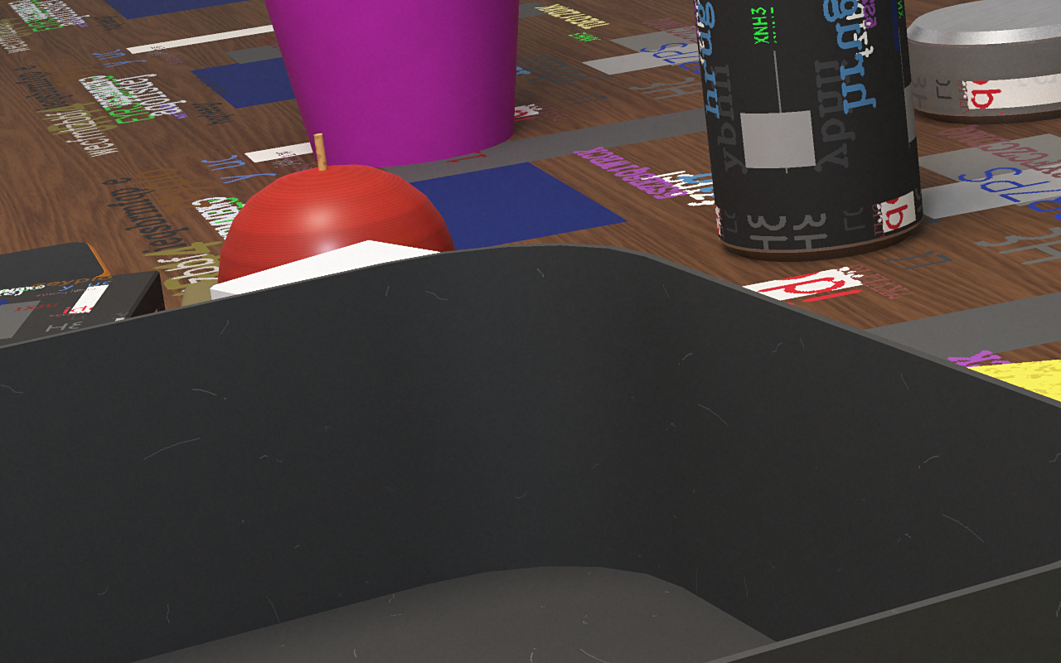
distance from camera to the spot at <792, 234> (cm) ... 90.7
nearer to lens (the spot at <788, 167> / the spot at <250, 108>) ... spot at <788, 167>
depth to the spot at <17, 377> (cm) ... 60.5
